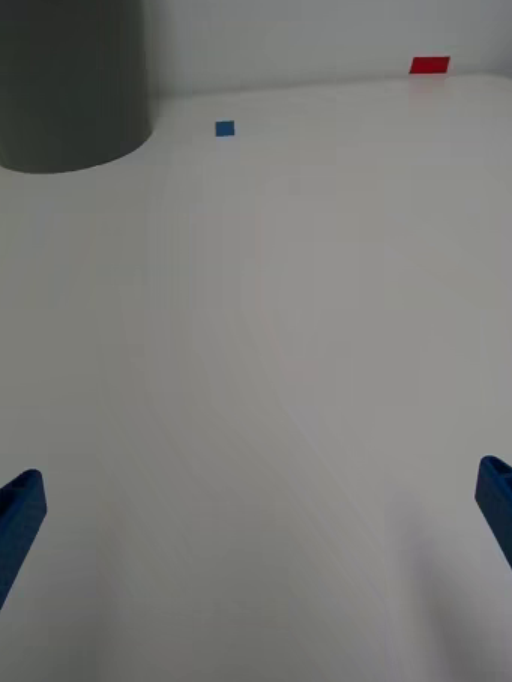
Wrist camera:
[request] Tell me how far into the scene point (195, 570) sits, measured from the camera. Answer in millimeters. A rough figure will do.
[reply] About 223 millimetres
[request] How far does point (21, 9) lie from the point of view of this shot? Answer in millimeters. A rough figure will do.
[reply] About 384 millimetres
[request] Compute the norm of the vector from point (195, 570) to point (51, 158). Answer in millimeters. A rough figure will do.
[reply] About 370 millimetres
[request] What is the distance between the camera and point (344, 597)? Answer in millimeters. A rough figure will do.
[reply] About 212 millimetres
[request] Distance between point (21, 9) and point (111, 149) please
Answer in millimeters. A rough figure will do.
[reply] About 126 millimetres
[request] Say whether point (349, 493) sits closer to the lens than point (362, 123) does. True or false?
[reply] True
[request] What's the distance between point (344, 597) and point (362, 123)? Answer in millimeters. A rough figure will do.
[reply] About 438 millimetres
